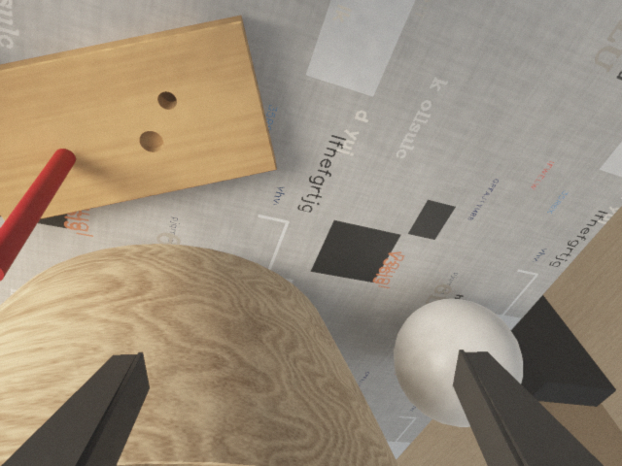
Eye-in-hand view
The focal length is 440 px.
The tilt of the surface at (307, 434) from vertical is 8 degrees.
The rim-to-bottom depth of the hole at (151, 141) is 4 mm.
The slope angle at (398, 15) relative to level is 0 degrees.
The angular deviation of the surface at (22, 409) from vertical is 10 degrees.
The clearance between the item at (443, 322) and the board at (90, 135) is 113 mm.
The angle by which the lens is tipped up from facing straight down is 38 degrees.
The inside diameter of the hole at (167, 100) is 7 mm.
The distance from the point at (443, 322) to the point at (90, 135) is 179 mm.
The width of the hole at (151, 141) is 9 mm.
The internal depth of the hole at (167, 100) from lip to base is 8 mm.
